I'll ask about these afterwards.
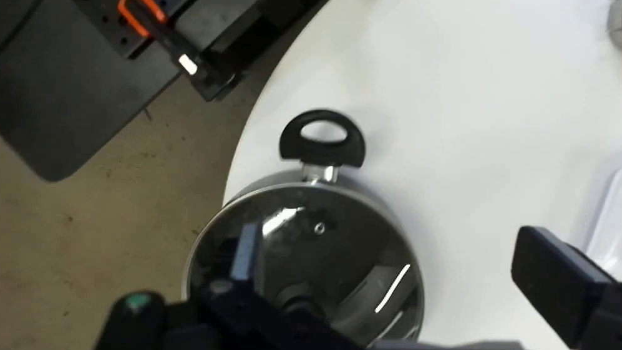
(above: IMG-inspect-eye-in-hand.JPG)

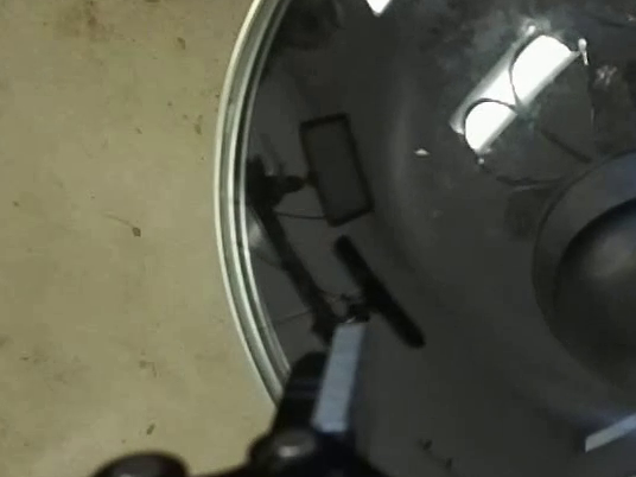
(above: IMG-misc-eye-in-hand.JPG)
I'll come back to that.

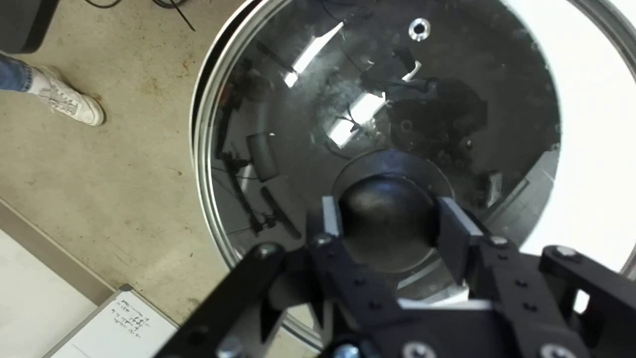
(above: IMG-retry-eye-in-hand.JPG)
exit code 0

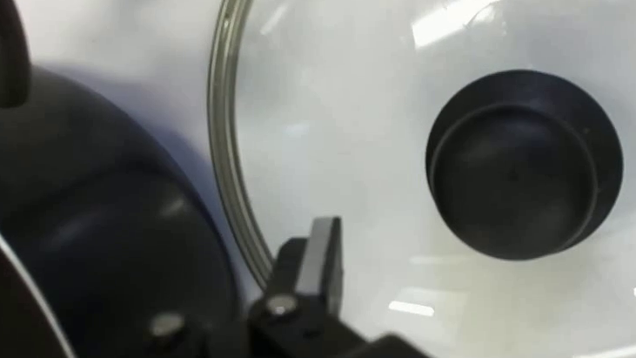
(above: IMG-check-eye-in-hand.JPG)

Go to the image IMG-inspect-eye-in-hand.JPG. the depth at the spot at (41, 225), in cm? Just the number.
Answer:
146.0
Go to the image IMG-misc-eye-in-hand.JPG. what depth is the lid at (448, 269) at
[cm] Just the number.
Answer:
34.1
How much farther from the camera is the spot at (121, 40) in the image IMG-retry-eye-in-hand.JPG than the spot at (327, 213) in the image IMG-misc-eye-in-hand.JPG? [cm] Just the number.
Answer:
91.4
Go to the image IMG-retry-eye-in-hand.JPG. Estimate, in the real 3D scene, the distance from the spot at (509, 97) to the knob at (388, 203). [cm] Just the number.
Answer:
10.9
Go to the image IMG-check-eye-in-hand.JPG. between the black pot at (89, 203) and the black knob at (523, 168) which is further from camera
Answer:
black pot
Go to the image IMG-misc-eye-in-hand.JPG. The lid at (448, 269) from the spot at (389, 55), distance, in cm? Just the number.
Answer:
8.8
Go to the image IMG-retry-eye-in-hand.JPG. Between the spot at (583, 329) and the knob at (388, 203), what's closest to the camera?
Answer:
spot at (583, 329)
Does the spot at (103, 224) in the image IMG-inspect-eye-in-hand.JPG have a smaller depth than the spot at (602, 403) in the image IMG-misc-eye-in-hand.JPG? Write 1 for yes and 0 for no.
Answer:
0
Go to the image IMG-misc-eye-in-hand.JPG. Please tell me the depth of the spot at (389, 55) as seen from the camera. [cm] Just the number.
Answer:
30.6
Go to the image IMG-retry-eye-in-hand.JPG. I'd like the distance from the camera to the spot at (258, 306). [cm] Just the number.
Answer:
9.8
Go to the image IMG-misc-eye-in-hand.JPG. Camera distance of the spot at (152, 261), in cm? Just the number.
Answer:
141.0
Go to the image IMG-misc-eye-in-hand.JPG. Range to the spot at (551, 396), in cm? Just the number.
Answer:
33.5
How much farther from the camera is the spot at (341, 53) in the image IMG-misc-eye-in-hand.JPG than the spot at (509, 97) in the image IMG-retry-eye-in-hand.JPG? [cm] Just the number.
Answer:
8.1
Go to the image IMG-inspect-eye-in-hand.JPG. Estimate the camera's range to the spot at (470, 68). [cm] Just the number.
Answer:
51.9
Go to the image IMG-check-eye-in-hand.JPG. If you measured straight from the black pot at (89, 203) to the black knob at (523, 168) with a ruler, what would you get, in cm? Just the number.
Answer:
13.7
